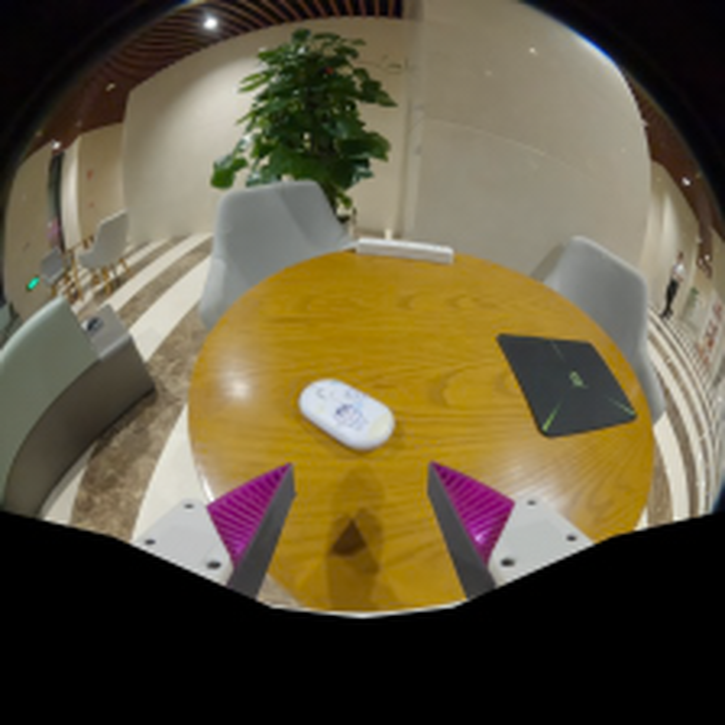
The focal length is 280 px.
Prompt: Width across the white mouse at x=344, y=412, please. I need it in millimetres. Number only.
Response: 52

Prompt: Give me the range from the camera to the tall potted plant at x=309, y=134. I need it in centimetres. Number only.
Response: 119.6

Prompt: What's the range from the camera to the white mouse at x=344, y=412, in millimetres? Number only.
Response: 277

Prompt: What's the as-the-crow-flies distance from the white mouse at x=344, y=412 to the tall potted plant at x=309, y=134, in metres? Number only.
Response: 1.655

